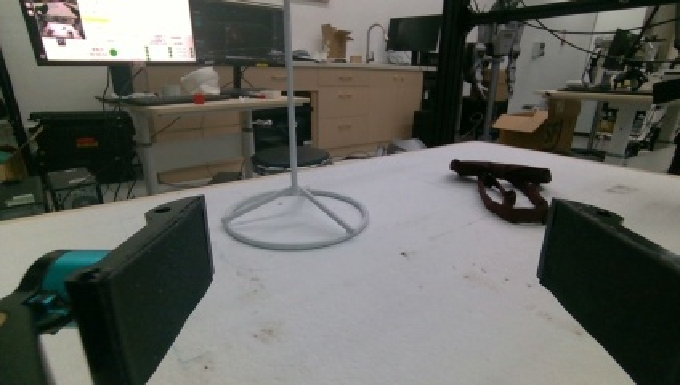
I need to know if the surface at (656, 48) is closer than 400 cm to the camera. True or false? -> true
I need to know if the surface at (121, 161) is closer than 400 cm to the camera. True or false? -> true
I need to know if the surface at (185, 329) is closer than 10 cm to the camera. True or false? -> false
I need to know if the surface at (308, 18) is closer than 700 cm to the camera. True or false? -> true
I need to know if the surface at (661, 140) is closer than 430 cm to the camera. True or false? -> true
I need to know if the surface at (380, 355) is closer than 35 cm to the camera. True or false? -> true
